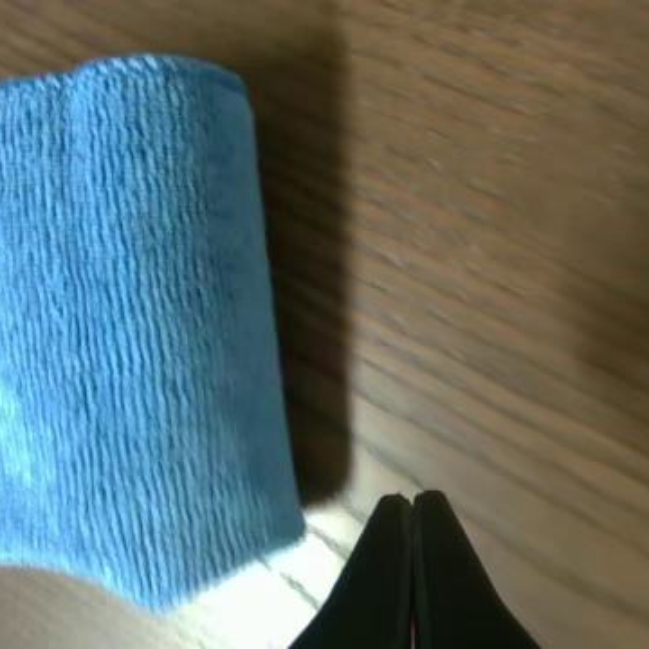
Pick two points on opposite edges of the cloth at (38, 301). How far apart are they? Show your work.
Physical size ~ 11.0 cm
Edge pixels: (11, 82), (73, 572)
Apparent size = sqrt((73 - 11)**2 + (572 - 82)**2) = 494 px
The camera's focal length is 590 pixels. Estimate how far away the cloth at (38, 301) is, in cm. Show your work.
Distance = focal length * physical size / apparent size = 590 * 11.0 / 494 = 13.1 cm
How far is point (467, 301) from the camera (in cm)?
14.9
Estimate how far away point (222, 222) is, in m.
0.13
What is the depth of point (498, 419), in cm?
14.9
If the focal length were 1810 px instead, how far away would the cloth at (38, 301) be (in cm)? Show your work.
Distance = focal length * physical size / apparent size = 1810 * 11.0 / 494 = 40.3 cm
